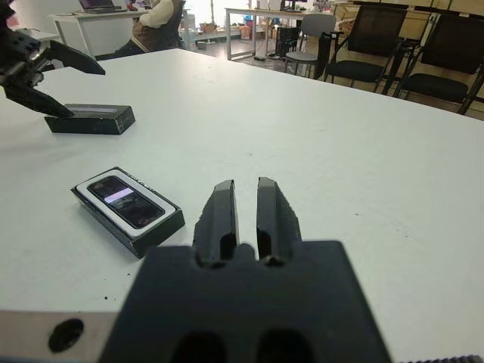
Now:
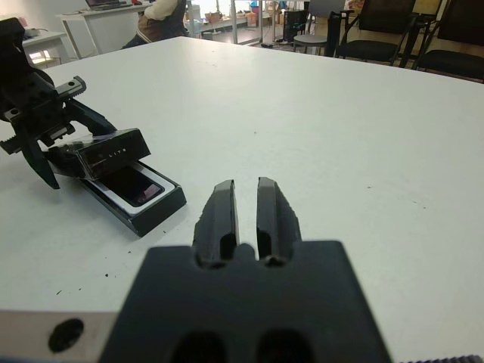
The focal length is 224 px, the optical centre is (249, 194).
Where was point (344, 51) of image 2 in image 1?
[333, 70]
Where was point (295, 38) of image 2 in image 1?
[287, 54]
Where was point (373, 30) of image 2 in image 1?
[361, 52]
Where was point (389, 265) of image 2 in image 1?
[374, 291]
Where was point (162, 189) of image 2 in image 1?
[163, 211]
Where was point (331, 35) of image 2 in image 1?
[321, 55]
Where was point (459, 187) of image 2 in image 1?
[437, 217]
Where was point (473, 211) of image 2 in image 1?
[449, 240]
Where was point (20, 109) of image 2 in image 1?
moved
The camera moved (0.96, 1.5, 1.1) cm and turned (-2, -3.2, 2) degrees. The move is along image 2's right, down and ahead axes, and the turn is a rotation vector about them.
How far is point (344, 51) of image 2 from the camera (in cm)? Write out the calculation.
In image 1: (333, 70)
Lens distortion: small
With the camera's turn undone = (333, 70) rotated by (2, 3.2, -2) degrees = (345, 53)
Shift in y = 53 - 51 = 2 px, too small to triangulate
Depth ≈ 189.0 cm
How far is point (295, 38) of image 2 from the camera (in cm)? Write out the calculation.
In image 1: (287, 54)
Lens distortion: small
With the camera's turn undone = (287, 54) rotated by (2, 3.2, -2) degrees = (296, 40)
Shift in y = 40 - 38 = 2 px, too small to triangulate
Depth ≈ 214.4 cm
